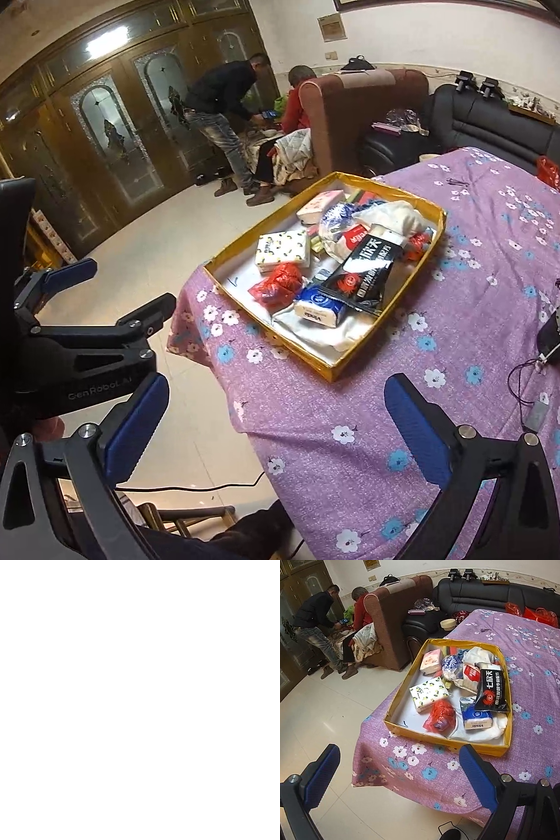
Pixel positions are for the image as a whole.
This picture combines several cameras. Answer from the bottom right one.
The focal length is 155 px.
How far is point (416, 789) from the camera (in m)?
0.30
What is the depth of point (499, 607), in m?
1.07
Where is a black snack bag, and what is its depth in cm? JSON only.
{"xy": [491, 689], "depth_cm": 25.4}
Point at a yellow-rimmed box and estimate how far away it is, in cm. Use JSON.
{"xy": [447, 740], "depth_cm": 24.0}
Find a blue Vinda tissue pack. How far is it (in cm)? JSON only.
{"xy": [476, 717], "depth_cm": 24.9}
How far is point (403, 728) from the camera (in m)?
0.27
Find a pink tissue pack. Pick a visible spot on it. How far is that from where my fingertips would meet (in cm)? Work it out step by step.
Where the fingertips would meet: at (399, 741), depth ~ 13.1 cm
Pink tissue pack: at (430, 660), depth ~ 38.6 cm
Forward = object depth - fingertip depth = 38.6 - 13.1 = 25.5 cm
Right of the fingertips ~ 8.1 cm
Down from the fingertips ~ -14.0 cm
Total distance = sqrt(forward**2 + right**2 + down**2) = sqrt(25.5**2 + 8.1**2 + (-14.0)**2) = 30.2 cm
